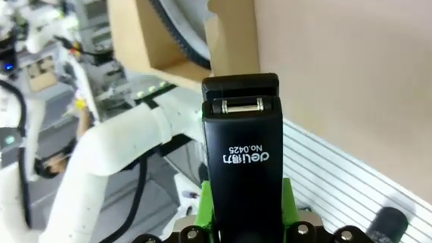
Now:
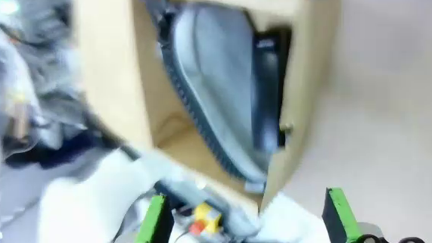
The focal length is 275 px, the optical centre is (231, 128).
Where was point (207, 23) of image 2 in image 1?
out of view
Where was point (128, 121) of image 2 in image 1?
[136, 53]
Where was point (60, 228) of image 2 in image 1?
[83, 158]
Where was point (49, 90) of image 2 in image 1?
[106, 96]
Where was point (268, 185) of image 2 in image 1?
[212, 55]
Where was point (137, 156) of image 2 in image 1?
[158, 105]
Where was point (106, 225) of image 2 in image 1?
[121, 156]
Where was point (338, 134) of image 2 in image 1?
[277, 16]
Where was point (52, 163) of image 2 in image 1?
hidden
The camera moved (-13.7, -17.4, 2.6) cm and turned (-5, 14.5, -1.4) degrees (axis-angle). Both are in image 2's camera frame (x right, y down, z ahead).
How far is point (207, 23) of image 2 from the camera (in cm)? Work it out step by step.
In image 1: out of view, so can't triangulate
Depth ≈ 24.3 cm
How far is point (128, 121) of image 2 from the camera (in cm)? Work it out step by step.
In image 1: (136, 53)
Lens distortion: too large to triangulate
Depth ≈ 38.0 cm
